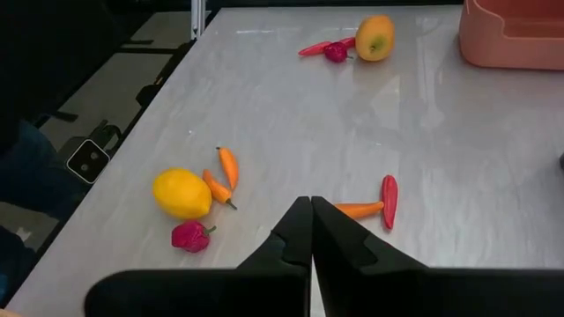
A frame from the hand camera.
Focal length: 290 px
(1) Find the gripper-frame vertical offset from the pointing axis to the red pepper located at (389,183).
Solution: You'd move 2.7 inches down.
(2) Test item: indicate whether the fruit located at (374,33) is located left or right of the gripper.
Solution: I'd say right.
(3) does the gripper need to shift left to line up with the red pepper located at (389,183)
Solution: No.
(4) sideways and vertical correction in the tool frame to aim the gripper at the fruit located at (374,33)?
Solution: Shift 4.6 inches right and 3.2 inches up.
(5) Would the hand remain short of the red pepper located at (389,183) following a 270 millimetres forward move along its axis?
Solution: No.
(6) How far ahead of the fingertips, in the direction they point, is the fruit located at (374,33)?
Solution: About 13.2 inches, forward only.
